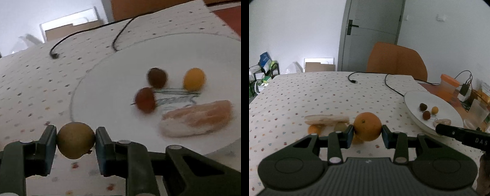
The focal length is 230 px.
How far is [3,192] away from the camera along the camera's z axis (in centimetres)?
5.7

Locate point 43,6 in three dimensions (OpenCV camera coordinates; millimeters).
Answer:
(-574, -693, 1619)

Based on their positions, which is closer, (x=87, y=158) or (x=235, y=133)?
(x=235, y=133)

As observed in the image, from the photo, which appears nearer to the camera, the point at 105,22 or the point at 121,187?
the point at 121,187

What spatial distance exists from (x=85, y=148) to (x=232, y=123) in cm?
13.0

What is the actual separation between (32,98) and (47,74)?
0.237 feet

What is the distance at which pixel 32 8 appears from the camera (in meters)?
1.625

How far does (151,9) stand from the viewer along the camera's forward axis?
0.642 meters

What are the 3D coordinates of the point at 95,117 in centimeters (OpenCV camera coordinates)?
(-2.4, 1.9, 23.1)

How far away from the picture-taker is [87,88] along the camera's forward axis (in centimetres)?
25.8

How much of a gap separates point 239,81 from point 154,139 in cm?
10.9

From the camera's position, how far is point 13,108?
33.0cm

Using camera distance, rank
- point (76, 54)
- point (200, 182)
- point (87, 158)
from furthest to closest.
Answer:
point (76, 54) → point (87, 158) → point (200, 182)

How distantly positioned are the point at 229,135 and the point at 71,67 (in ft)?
0.972

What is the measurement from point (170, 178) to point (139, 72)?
21.6 centimetres

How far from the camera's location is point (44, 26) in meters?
1.680

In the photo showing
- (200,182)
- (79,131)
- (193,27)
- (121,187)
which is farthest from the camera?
(193,27)

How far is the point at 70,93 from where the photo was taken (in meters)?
0.324

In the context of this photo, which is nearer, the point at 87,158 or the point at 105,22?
the point at 87,158

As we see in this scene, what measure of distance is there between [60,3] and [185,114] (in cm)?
165.9

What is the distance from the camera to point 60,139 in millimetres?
128

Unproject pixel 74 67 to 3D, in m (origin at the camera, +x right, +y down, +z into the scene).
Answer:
(-0.077, -0.052, 0.390)

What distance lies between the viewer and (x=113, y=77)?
0.283m
